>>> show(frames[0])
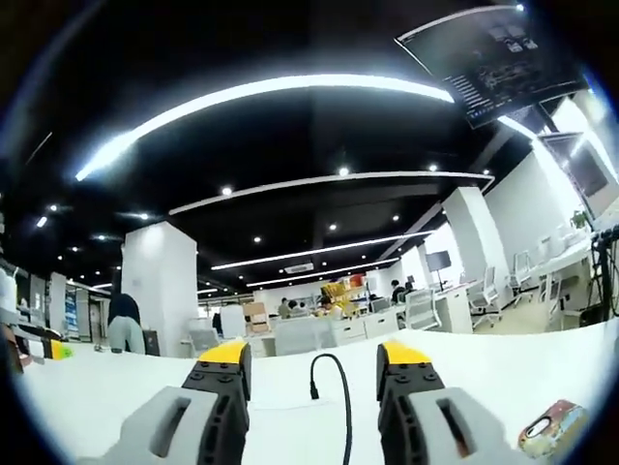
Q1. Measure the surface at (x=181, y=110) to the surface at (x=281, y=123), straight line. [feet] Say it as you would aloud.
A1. Four feet

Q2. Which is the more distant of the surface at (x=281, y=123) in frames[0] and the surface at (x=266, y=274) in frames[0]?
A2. The surface at (x=266, y=274) in frames[0]

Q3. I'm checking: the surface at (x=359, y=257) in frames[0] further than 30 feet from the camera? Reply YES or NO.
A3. NO

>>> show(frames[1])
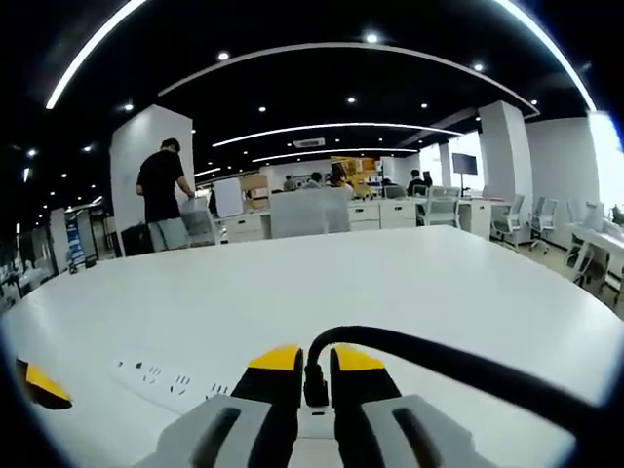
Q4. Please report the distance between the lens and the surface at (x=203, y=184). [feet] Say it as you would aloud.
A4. Seventeen feet

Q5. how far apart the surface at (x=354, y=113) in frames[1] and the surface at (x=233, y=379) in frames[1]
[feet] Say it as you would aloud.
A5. Sixteen feet

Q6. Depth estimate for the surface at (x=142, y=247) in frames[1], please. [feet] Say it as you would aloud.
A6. Six feet

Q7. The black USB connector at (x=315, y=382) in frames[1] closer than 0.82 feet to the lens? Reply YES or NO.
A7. YES

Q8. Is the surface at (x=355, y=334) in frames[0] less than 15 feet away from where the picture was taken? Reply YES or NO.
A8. YES

